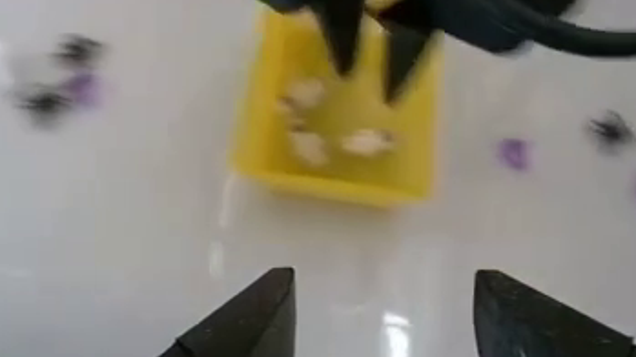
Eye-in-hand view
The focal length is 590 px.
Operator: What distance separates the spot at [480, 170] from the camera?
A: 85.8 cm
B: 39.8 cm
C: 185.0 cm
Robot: B: 39.8 cm
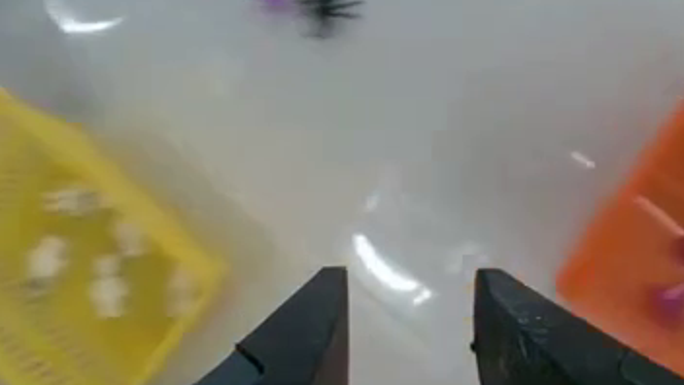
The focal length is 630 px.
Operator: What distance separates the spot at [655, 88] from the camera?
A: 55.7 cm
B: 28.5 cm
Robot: B: 28.5 cm
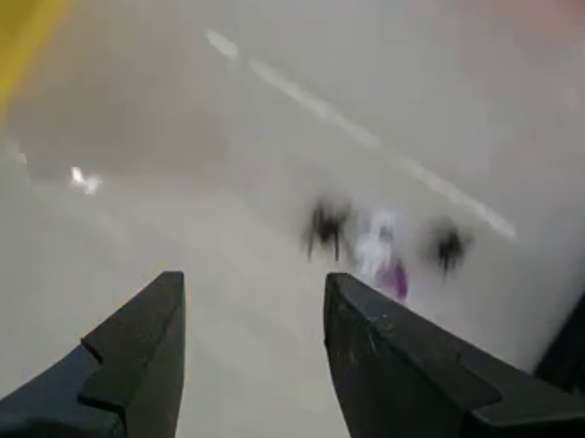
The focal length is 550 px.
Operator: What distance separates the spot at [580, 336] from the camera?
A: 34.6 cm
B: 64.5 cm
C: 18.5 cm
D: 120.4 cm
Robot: A: 34.6 cm
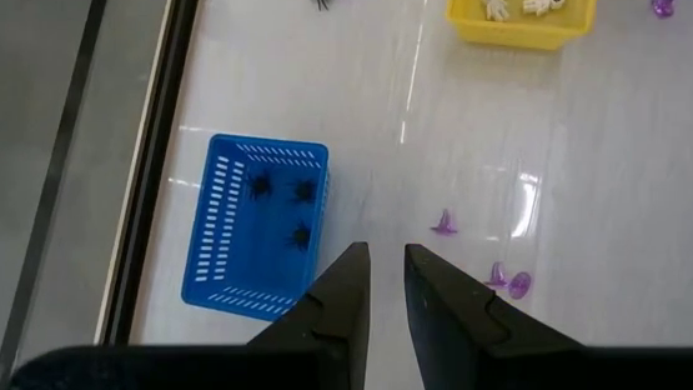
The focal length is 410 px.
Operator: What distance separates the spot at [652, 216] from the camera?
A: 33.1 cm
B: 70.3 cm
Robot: A: 33.1 cm
